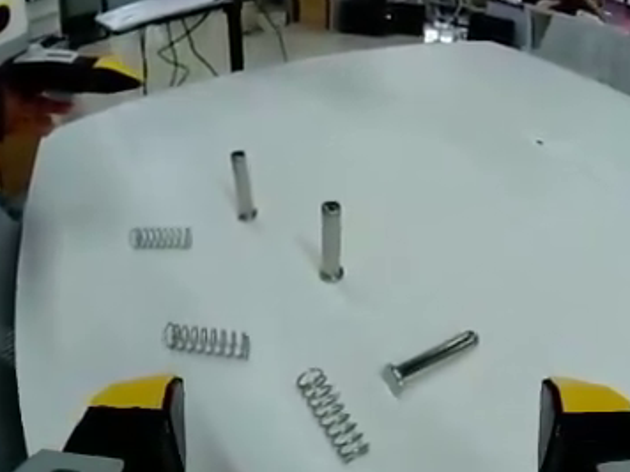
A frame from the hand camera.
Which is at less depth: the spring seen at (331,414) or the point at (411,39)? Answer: spring seen at (331,414)
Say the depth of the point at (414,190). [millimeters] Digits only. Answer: 336
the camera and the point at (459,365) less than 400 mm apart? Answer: yes
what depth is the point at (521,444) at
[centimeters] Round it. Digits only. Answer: 15
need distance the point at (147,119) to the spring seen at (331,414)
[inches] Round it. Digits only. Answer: 19
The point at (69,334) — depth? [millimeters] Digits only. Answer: 216
